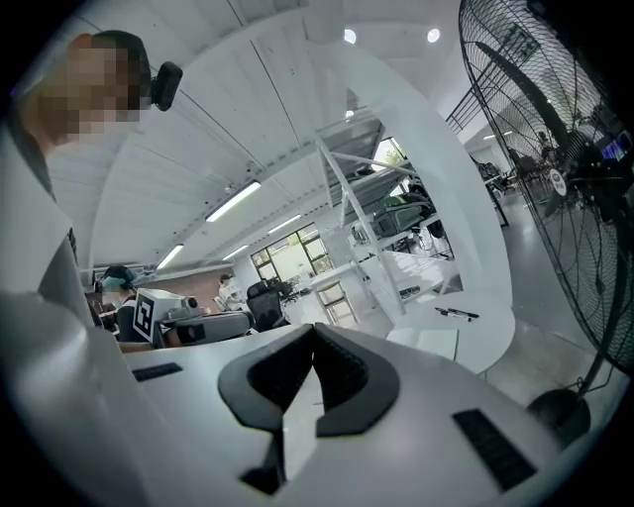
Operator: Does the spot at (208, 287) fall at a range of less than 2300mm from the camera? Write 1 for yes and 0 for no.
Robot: 0
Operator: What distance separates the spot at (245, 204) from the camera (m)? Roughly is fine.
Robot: 3.06
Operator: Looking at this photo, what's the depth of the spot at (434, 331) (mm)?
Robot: 457
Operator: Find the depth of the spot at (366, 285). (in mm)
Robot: 2553
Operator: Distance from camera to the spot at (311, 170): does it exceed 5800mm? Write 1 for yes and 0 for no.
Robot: 0
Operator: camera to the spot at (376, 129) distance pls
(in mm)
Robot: 1019
